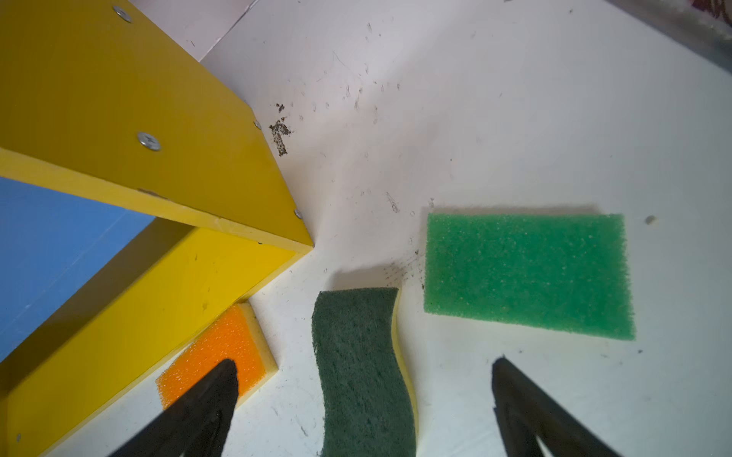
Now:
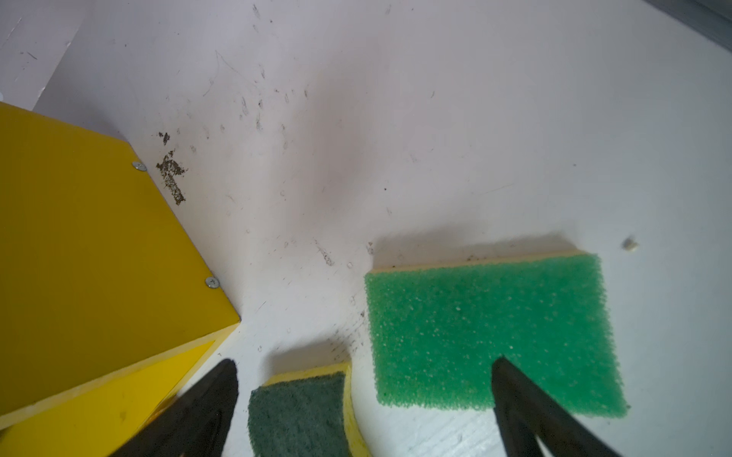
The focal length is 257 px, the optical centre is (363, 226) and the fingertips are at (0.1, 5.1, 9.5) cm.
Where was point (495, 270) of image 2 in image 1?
[536, 218]
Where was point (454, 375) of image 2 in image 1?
[491, 294]
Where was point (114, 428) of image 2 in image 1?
[194, 315]
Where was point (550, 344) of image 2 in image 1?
[575, 277]
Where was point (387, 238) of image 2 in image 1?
[447, 196]
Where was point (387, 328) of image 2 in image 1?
[441, 253]
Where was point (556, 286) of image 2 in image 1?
[585, 233]
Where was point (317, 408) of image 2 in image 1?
[373, 308]
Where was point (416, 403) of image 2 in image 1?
[457, 313]
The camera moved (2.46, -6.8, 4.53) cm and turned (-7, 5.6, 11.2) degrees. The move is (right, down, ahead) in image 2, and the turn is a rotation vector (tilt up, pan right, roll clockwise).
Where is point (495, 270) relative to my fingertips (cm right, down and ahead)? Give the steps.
Match in image 1: (536, 218)
Lens distortion: small
Corrected for the turn = (536, 218) rotated by (7, -5.6, -11.2) degrees = (497, 158)
Disparity in y = 158 - 270 = -112 px
Pixels from centre = 158 - 226 = -68 px
Depth = (focal length * move down - pixels from centre * move ahead) / disparity = (257 * (-6.8) - (-68) * 4.53) / (-112) = (-1747.6 - (-308.04)) / (-112) = -1439.56 / (-112) = 12.9 cm
Right of the camera = (x - centre x) * depth / focal length = (495 - 363) * 12.9 / 257 = 6.6 cm
Down from the camera = (y - centre y) * depth / focal length = (270 - 226) * 12.9 / 257 = 2.2 cm
Offset = (right, down, depth) - fingertips = (6.6, 2.2, 12.9) - (0.1, 5.1, 9.5) = (6.5, -2.9, 3.4) cm
Between the fingers? no
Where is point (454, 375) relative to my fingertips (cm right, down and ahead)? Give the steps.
Match in image 1: (491, 294)
Lens distortion: small
Corrected for the turn = (491, 294) rotated by (7, -5.6, -11.2) degrees = (466, 237)
Disparity in y = 237 - 375 = -138 px
Pixels from centre = 237 - 226 = 11 px
Depth = (focal length * move down - pixels from centre * move ahead) / disparity = (257 * (-6.8) - 11 * 4.53) / (-138) = (-1747.6 - 49.83) / (-138) = -1797.43 / (-138) = 13.0 cm
Right of the camera ~ 4.6 cm
Down from the camera ~ 7.1 cm
Offset = (right, down, depth) - fingertips = (4.6, 7.1, 13.0) - (0.1, 5.1, 9.5) = (4.5, 2.0, 3.5) cm
Between the fingers? no
